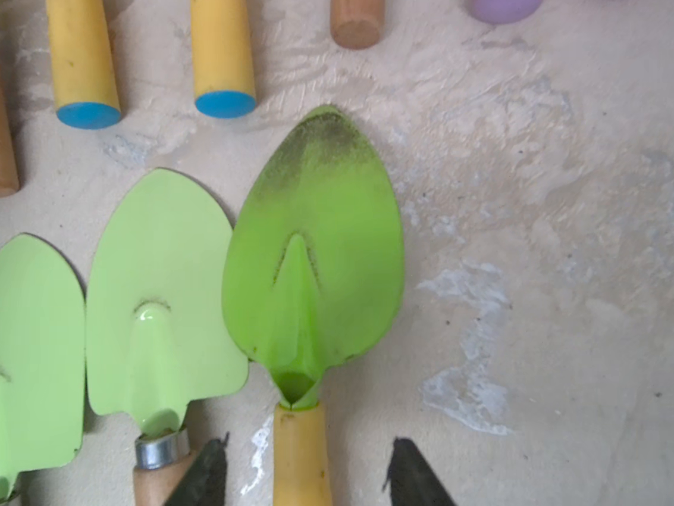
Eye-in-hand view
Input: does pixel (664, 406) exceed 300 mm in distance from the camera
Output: No.
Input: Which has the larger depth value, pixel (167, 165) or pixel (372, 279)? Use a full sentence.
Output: Of pixel (167, 165) and pixel (372, 279), the one with the larger depth is pixel (167, 165).
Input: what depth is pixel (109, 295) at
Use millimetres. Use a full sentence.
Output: From the viewpoint of this photo, pixel (109, 295) is 168 mm away.
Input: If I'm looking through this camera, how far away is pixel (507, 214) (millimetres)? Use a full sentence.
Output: As far as I can tell, pixel (507, 214) is 163 mm from the camera.
